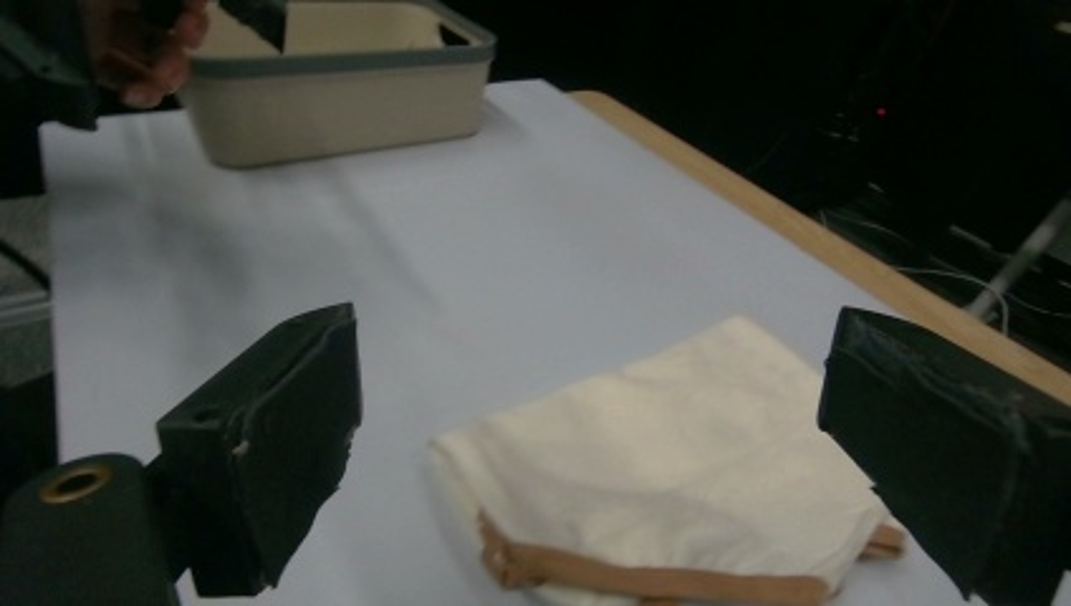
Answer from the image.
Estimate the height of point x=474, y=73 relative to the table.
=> About 6.8cm.
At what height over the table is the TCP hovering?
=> About 15.7cm.
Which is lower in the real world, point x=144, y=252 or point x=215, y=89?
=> Point x=144, y=252.
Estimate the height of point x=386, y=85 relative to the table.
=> About 6.3cm.
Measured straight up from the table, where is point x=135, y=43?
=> About 12.4cm.
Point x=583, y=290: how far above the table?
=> About 0.0cm.
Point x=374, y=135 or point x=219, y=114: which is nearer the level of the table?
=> Point x=374, y=135.
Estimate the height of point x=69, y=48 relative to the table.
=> About 14.9cm.
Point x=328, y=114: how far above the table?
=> About 4.2cm.
